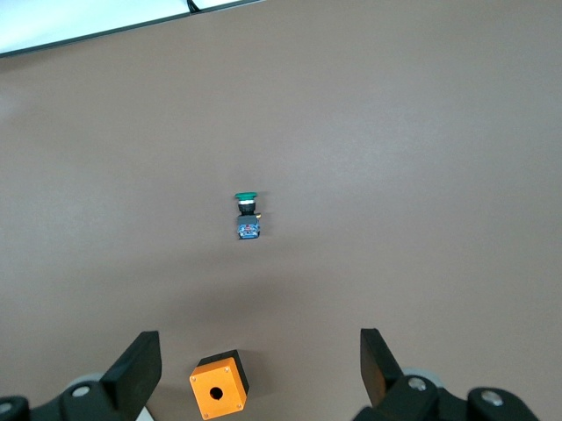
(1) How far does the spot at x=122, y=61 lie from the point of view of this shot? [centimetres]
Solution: 60.3 cm.
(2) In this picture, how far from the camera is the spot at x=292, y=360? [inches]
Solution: 24.0 in.
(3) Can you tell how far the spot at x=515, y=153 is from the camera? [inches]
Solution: 22.2 in.
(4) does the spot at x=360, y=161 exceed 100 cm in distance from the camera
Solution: Nope.
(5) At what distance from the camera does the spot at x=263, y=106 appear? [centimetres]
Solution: 58.9 cm.
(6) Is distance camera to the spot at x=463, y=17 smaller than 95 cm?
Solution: Yep.
